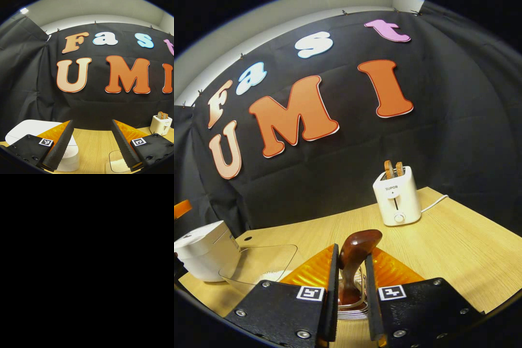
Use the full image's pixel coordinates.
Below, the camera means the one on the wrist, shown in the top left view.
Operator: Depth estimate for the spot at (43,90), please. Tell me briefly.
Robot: The spot at (43,90) sits about 76.5 cm away.
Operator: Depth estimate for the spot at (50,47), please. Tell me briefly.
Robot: The spot at (50,47) sits about 84.0 cm away.
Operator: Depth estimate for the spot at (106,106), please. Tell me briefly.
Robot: The spot at (106,106) sits about 58.2 cm away.
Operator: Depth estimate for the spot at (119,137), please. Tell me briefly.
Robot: The spot at (119,137) sits about 8.9 cm away.
